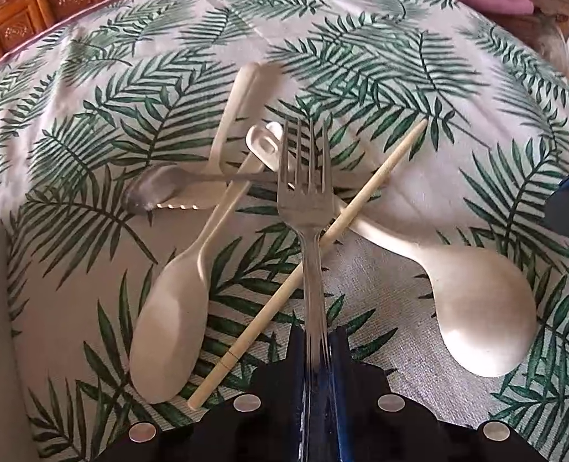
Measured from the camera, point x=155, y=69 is 25 centimeters away.
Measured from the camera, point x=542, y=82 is 24 centimeters away.
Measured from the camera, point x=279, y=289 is 14 centimeters away.
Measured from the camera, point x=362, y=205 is 16 centimeters away.
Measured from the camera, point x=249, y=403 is 8 centimeters away.
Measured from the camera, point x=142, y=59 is 26 centimeters away.
